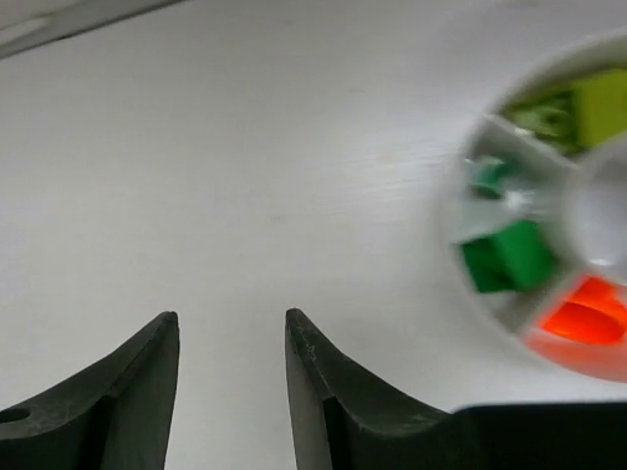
**Any idea how wide the green lego @ (x=510, y=259) is?
a: 1.9 centimetres b: 0.9 centimetres c: 8.1 centimetres d: 4.0 centimetres**
d

